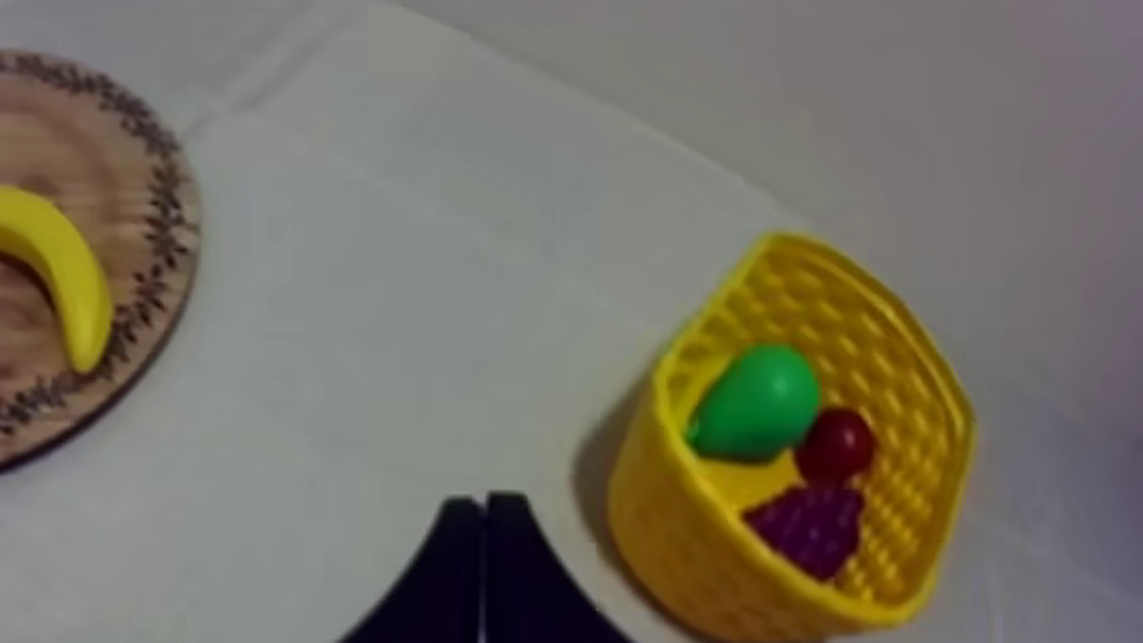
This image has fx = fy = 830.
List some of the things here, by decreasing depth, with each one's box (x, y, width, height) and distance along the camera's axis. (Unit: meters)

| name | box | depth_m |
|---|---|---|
| red plastic fruit | [794, 409, 83, 74] | 0.470 |
| green pear | [688, 343, 131, 119] | 0.453 |
| purple grape bunch | [743, 485, 121, 96] | 0.416 |

